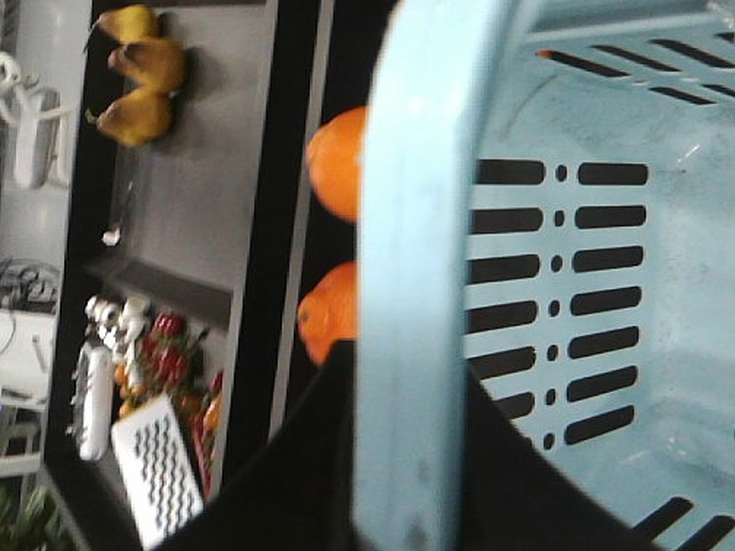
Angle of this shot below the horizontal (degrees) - 38°
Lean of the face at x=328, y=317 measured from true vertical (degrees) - 68°
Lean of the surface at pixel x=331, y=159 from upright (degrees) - 77°
